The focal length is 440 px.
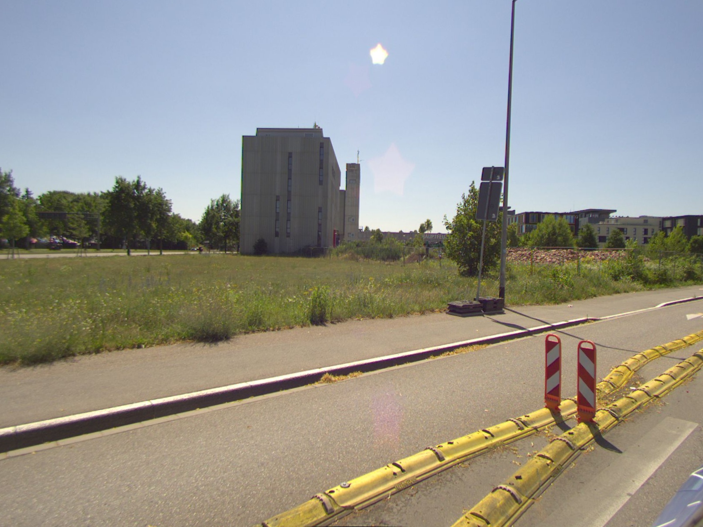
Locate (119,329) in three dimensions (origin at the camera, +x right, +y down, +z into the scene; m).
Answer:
(-3.53, 0.97, 6.70)

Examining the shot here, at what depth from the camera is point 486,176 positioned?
425 inches

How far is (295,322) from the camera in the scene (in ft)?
26.3

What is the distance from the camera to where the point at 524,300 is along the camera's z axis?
43.0 ft

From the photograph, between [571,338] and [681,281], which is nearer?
[571,338]

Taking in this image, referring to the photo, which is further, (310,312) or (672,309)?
(672,309)

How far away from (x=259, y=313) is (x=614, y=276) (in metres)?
21.5

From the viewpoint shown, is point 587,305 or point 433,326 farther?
point 587,305

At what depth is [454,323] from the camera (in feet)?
28.9

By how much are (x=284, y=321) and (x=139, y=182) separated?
193 feet

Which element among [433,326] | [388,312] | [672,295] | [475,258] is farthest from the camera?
[475,258]

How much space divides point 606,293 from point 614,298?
1.77m

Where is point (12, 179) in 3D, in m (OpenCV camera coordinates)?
(-53.62, -12.76, 69.29)

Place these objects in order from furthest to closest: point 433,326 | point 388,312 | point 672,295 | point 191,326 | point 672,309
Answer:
point 672,295
point 672,309
point 388,312
point 433,326
point 191,326

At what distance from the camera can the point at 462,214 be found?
23.8m

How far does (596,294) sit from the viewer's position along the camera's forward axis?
1659 cm

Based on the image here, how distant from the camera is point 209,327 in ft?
22.0

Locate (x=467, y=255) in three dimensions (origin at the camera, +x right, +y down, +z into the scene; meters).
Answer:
(6.13, -0.40, 22.90)

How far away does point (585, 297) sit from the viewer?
1569cm

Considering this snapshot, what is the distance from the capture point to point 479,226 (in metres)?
22.8

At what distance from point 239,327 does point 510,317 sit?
629cm

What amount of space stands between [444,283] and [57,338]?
1409 centimetres

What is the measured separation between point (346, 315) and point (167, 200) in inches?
2695
